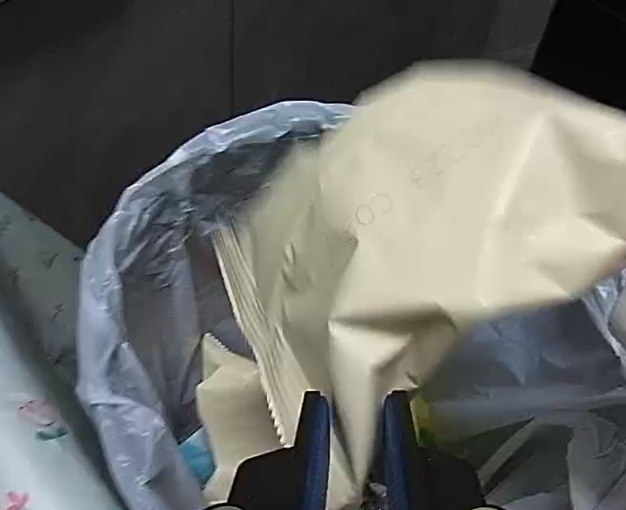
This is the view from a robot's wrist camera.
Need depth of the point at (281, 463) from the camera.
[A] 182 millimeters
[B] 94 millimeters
[B] 94 millimeters
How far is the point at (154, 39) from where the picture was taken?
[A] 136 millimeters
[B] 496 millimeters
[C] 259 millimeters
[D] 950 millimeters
[B] 496 millimeters
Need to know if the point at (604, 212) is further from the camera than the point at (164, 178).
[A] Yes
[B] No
[B] No
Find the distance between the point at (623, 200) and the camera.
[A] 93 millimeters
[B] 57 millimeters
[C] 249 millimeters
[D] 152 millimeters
[A] 93 millimeters
